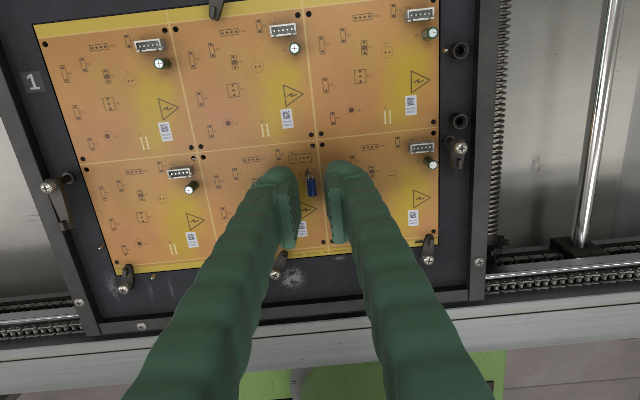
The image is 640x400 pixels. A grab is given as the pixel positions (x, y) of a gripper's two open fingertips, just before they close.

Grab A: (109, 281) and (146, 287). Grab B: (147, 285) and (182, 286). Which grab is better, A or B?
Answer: A

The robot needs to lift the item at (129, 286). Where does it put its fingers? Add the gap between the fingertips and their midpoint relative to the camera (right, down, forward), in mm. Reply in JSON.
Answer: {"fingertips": [[106, 276], [149, 277]], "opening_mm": 31, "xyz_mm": [-140, 56, 275]}

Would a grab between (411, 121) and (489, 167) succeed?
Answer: Yes

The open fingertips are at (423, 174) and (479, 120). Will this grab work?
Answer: Yes

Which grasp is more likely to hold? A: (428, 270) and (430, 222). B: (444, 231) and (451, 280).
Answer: A

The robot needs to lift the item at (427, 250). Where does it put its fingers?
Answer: [[427, 212], [427, 280]]

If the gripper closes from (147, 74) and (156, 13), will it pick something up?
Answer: No

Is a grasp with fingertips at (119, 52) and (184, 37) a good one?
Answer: Yes

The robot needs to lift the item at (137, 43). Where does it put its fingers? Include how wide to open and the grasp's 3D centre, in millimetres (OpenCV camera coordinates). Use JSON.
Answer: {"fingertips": [[118, 64], [187, 26]], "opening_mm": 48, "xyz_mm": [-98, -91, 222]}

